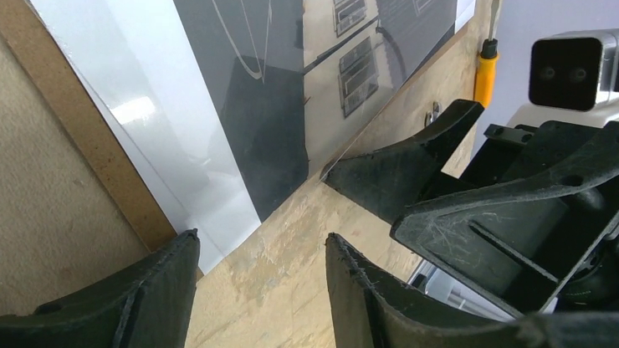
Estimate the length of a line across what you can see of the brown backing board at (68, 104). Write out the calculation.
Real size ≈ 1.0 cm
Endpoints: (55, 114), (86, 92)
Size in the image = sqrt((86 - 55)^2 + (114 - 92)^2) = 38 px
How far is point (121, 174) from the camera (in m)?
0.117
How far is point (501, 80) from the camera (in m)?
0.473
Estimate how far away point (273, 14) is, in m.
0.142
